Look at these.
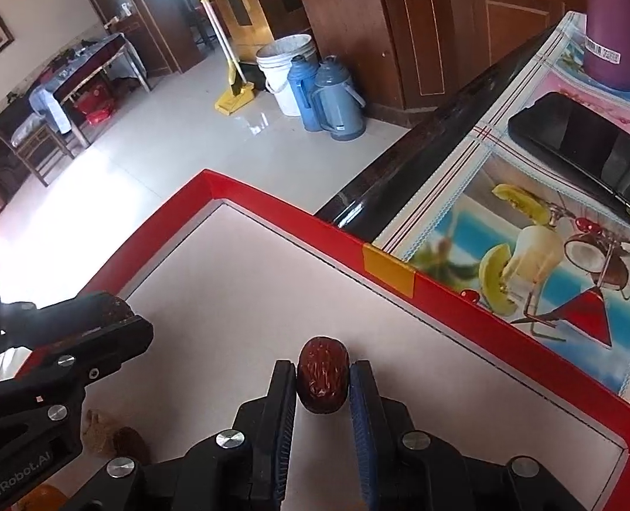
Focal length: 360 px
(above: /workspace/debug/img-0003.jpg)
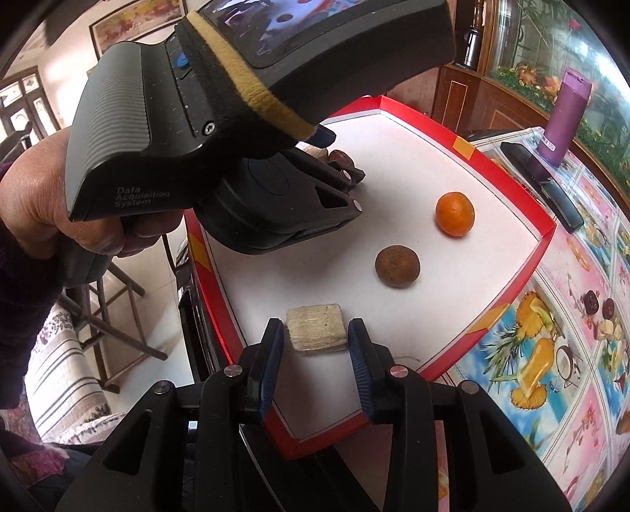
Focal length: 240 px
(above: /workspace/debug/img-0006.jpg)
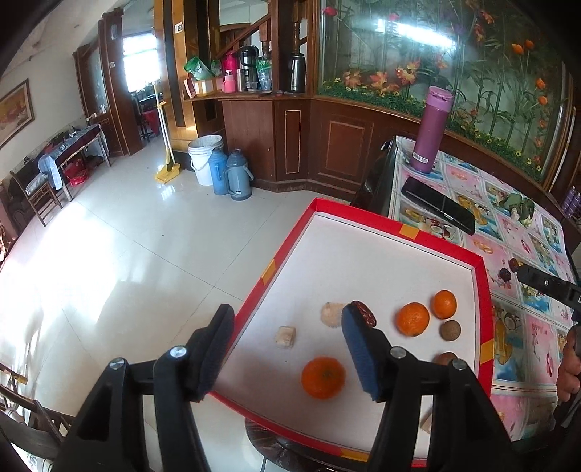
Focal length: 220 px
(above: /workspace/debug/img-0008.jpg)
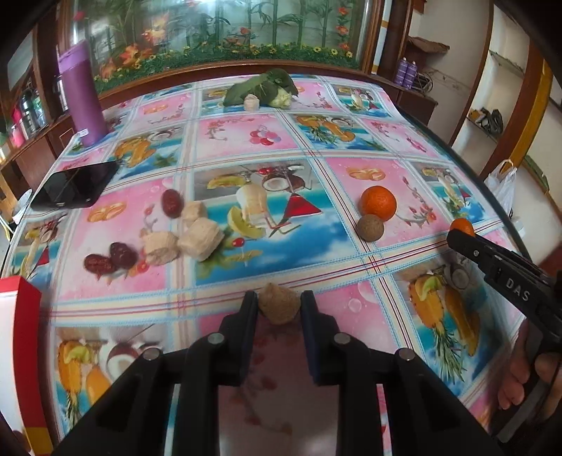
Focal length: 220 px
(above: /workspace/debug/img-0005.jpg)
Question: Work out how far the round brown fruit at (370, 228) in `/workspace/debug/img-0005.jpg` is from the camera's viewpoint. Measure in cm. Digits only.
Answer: 15.9

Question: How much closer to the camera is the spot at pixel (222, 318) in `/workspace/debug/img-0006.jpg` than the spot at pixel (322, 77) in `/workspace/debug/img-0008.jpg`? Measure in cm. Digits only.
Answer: 98.3

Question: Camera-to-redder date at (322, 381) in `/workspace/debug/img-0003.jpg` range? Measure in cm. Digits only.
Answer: 10.9

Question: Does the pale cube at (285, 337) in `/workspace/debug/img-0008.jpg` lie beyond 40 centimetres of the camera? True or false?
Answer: false

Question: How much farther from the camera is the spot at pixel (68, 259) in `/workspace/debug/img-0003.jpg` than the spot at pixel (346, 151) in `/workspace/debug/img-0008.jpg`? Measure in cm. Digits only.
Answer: 33.6

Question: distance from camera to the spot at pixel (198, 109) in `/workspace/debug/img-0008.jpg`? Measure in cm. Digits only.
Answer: 150.7

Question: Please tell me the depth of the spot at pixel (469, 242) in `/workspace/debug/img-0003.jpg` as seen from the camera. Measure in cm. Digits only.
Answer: 17.2

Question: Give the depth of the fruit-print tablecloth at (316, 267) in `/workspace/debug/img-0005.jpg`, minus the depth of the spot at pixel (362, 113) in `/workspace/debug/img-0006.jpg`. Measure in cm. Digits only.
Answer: -10.9

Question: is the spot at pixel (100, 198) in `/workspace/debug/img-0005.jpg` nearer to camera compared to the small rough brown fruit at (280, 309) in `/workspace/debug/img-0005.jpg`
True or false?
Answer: false

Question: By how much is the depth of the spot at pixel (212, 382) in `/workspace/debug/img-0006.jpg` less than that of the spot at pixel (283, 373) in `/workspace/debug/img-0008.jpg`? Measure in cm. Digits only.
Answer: 10.3

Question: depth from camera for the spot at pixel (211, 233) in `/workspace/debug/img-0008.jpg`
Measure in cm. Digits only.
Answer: 138.3

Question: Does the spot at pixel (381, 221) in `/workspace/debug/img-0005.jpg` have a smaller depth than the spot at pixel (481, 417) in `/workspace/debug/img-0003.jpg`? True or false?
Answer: false

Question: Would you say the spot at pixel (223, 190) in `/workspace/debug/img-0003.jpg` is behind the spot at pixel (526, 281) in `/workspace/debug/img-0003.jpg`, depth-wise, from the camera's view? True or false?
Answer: true

